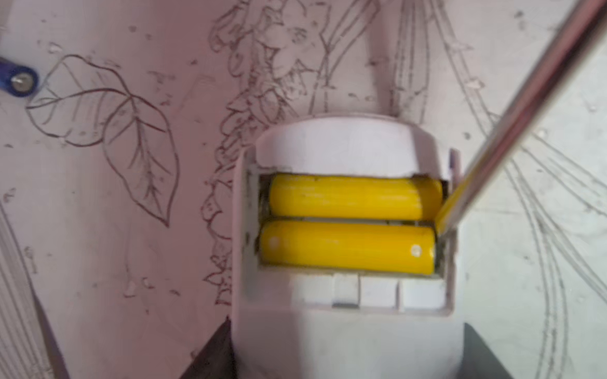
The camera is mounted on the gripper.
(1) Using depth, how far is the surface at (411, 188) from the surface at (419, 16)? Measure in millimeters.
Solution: Approximately 45 mm.
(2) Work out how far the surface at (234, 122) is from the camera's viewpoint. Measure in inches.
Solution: Approximately 4.3 in.
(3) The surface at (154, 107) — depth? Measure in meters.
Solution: Approximately 0.117 m.
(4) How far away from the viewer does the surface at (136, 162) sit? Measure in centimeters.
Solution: Approximately 12.2 cm.
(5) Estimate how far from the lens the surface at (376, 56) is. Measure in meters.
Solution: Approximately 0.093 m.
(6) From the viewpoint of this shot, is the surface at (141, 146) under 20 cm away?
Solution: Yep.
